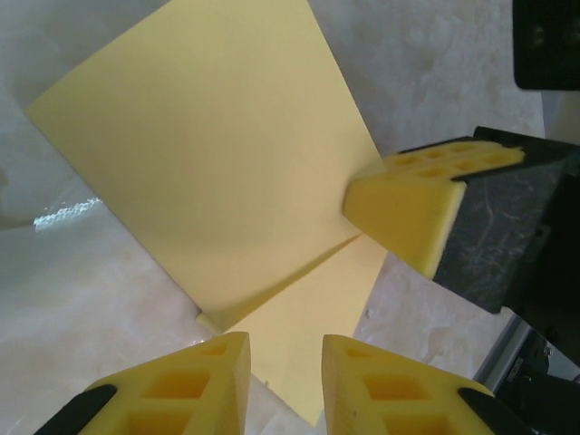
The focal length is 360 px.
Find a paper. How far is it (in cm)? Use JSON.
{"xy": [212, 124], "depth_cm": 11.5}
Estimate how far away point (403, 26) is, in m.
0.250
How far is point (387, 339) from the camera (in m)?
0.245
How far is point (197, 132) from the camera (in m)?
0.115
